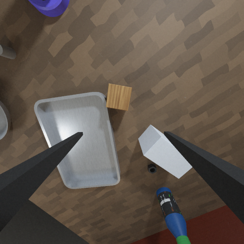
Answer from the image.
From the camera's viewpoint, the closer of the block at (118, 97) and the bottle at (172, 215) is the block.
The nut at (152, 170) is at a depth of 0.314 m.
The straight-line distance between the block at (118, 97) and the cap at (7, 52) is 0.273 m.
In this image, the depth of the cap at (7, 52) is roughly 0.212 m.
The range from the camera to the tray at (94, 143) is 0.292 m.
